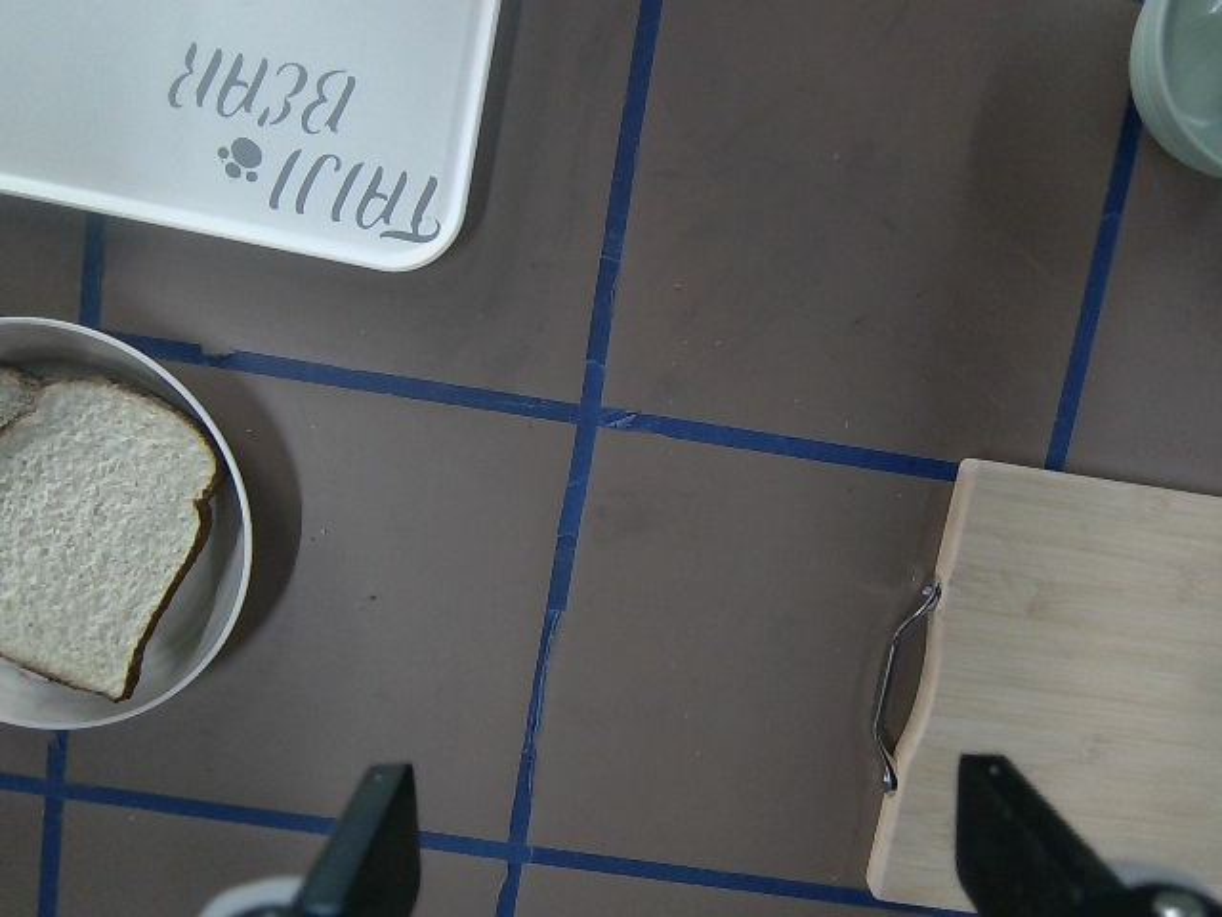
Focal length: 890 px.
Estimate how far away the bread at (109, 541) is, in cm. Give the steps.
Real span ≈ 14.4 cm
Edges: (109, 383), (109, 696)
Span in pixels = 696 − 383 = 313 px
Distance from the camera = focal length × real span ÷ span in pixels = 890 × 14.4 ÷ 313 = 40.9 cm
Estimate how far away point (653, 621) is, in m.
0.456
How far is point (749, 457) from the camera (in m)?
0.443
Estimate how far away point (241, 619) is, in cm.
45.2
